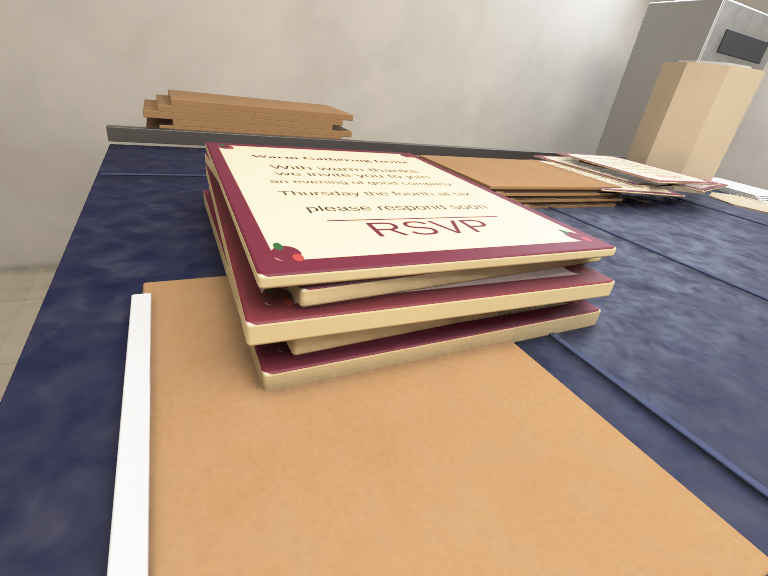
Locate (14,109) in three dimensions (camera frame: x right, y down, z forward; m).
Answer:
(-1.490, -0.720, 1.645)

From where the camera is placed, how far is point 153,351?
15.80 inches

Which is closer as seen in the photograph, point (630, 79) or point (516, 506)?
point (516, 506)

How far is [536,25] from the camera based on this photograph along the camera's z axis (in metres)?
2.474

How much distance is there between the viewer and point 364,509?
285mm

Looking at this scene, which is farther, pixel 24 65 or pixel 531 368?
pixel 24 65

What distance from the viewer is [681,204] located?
1.451 m

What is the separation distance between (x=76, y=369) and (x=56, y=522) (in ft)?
0.522

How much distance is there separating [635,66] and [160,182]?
2.507m

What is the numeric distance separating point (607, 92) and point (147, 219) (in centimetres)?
331.3

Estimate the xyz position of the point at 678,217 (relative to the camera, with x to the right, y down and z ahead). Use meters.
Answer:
(0.910, -0.218, 1.260)

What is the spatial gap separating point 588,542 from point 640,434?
15.9cm

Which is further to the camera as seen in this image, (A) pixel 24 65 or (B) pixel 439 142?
(B) pixel 439 142

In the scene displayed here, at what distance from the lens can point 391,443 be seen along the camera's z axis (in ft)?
1.111

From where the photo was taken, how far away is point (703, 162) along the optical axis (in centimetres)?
164.5

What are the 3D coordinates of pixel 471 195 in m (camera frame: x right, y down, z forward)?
(0.141, -0.149, 0.655)

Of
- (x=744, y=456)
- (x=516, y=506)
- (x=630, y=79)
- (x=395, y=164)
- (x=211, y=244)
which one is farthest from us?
(x=630, y=79)

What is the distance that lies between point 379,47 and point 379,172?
69.79 inches

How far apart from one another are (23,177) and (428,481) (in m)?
2.236

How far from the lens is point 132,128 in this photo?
3.790ft

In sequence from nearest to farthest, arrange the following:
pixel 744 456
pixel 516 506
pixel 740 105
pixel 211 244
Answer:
pixel 516 506 < pixel 744 456 < pixel 211 244 < pixel 740 105

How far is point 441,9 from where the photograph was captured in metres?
2.187

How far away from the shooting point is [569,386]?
449 mm
